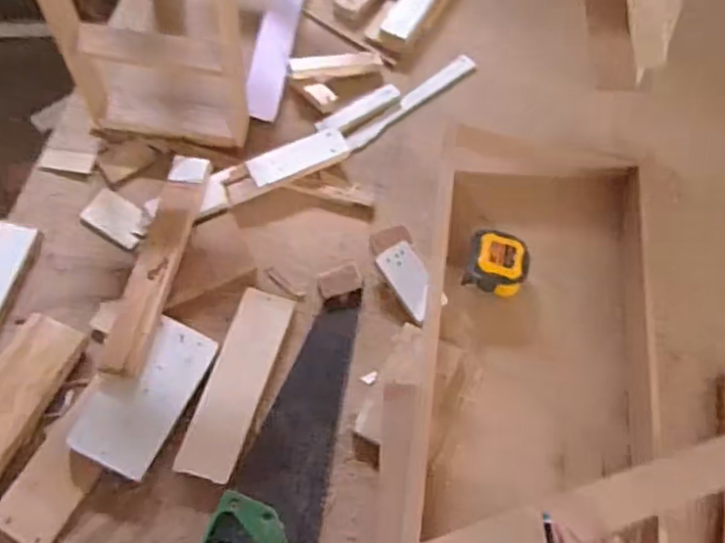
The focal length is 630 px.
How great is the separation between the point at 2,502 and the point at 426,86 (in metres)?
0.77

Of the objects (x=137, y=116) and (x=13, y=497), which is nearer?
(x=13, y=497)

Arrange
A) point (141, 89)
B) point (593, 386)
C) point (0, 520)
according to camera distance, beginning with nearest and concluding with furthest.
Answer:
point (0, 520) < point (593, 386) < point (141, 89)

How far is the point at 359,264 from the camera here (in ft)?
2.72

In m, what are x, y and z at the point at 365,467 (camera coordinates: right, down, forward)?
(0.003, 0.225, 0.725)

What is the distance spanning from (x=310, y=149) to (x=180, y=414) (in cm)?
38.8

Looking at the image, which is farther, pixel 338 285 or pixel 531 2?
pixel 531 2

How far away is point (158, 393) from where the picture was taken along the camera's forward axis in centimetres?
72.6

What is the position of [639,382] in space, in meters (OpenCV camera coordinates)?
(0.344, 0.137, 0.783)

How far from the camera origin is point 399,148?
36.03 inches

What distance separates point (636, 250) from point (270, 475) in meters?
0.55

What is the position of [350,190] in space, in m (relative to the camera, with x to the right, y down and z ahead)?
(-0.016, -0.114, 0.883)

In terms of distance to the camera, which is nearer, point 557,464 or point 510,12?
point 557,464

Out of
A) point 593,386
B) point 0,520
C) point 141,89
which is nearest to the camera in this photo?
point 0,520

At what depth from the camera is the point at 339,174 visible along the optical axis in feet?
2.96

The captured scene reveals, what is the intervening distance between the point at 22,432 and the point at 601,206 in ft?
2.52

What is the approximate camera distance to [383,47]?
0.99m

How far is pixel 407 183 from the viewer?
2.899 ft

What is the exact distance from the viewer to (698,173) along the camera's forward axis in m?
0.94

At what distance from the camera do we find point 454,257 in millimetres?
825

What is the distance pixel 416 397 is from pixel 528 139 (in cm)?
41.3

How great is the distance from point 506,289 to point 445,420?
181mm

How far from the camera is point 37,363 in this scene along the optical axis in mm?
739
